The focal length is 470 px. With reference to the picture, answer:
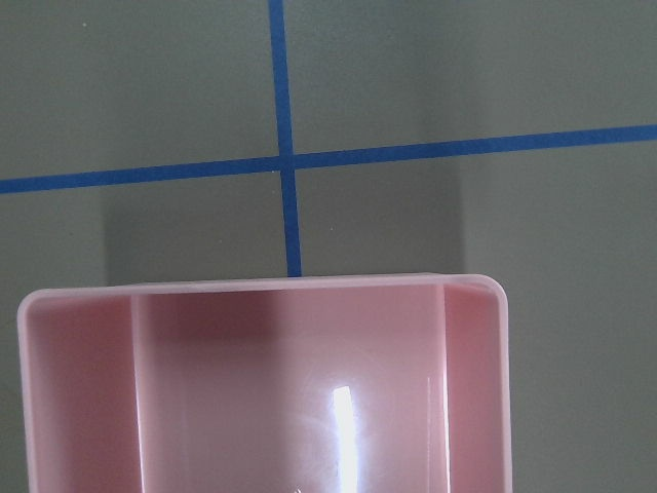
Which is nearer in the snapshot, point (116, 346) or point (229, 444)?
point (116, 346)

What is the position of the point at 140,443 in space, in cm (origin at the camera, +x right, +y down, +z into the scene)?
(-13.9, 14.6, 34.8)

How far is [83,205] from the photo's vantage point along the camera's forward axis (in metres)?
0.34

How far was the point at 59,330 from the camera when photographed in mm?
266

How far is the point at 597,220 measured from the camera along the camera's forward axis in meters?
0.33

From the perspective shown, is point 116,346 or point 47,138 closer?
point 116,346

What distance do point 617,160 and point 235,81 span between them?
27.1cm

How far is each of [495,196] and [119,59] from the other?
284 millimetres

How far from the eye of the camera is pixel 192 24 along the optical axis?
0.34m

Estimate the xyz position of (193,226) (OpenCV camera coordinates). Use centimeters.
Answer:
(-9.8, -1.3, 34.2)

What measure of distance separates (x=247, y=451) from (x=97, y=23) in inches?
12.87

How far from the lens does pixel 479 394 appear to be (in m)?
0.28

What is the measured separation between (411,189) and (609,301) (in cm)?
15.9

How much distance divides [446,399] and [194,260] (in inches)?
8.07

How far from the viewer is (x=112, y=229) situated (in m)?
0.34

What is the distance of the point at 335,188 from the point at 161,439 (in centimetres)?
22.3

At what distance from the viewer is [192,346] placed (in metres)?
0.34

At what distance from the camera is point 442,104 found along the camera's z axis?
33.0 cm

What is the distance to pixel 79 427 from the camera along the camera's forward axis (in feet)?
0.92

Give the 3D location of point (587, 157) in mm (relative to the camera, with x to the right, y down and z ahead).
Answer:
(178, -60, 327)
